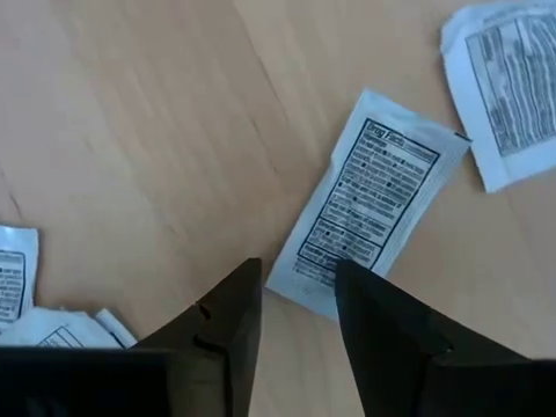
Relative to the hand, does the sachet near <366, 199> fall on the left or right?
From what I can see, right.

